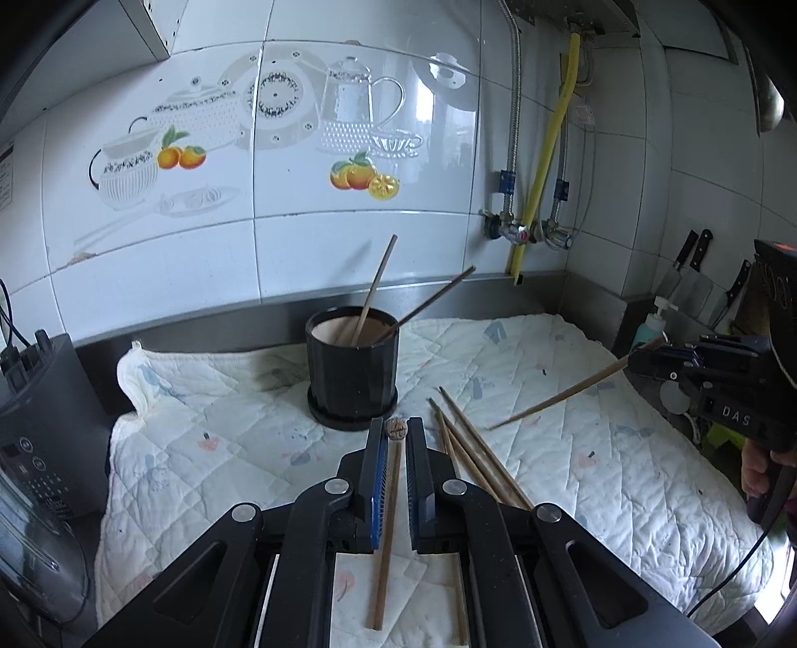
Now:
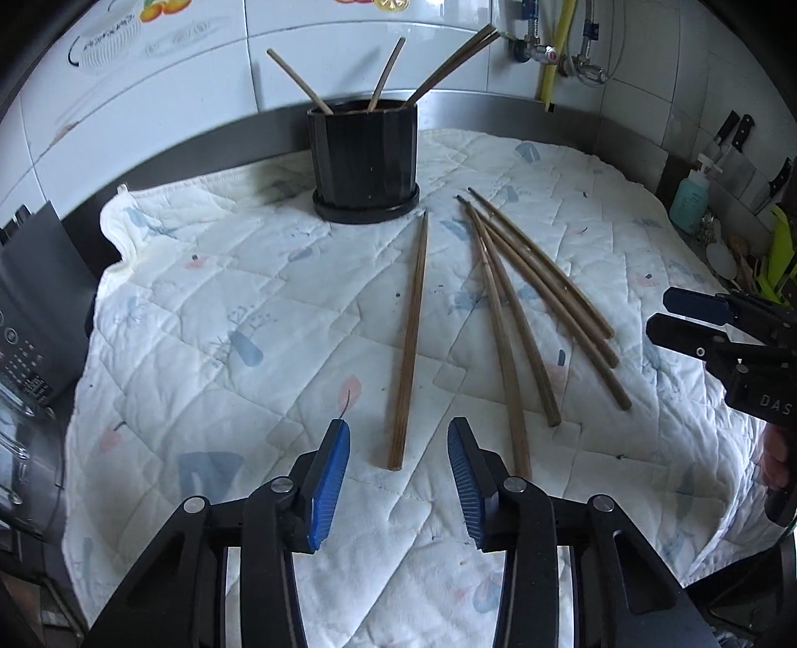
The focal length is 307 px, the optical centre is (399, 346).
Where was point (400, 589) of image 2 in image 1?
out of view
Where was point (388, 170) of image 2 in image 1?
[372, 390]
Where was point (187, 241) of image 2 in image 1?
[195, 410]
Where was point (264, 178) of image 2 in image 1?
[264, 366]
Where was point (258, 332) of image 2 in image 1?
hidden
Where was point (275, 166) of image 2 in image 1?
[274, 355]
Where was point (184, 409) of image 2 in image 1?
hidden
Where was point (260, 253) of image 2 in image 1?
[265, 450]
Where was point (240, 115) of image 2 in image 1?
[245, 299]
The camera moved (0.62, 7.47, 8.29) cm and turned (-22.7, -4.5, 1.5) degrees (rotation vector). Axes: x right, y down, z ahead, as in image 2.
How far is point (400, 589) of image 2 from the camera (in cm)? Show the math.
Same point in image 1: out of view, so can't triangulate
Estimated depth ≈ 10.6 cm
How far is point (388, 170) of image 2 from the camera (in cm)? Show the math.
Same point in image 1: (372, 390)
Lens distortion: too large to triangulate
Estimated depth ≈ 24.5 cm
